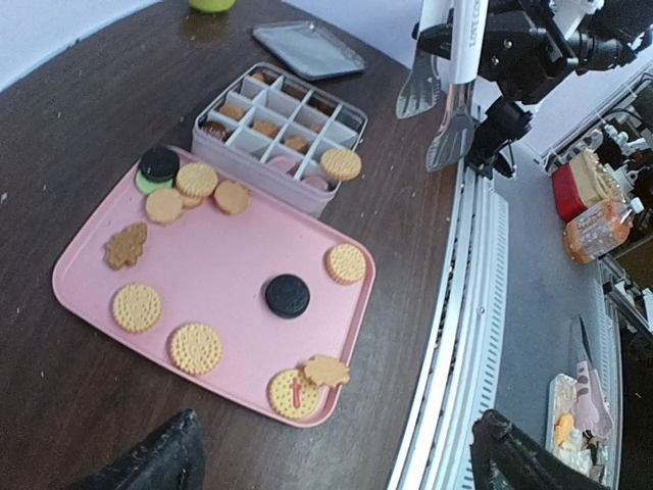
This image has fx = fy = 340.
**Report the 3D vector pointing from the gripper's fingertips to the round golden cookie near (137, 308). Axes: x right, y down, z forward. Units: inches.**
[-7.2, -0.2, 7.3]

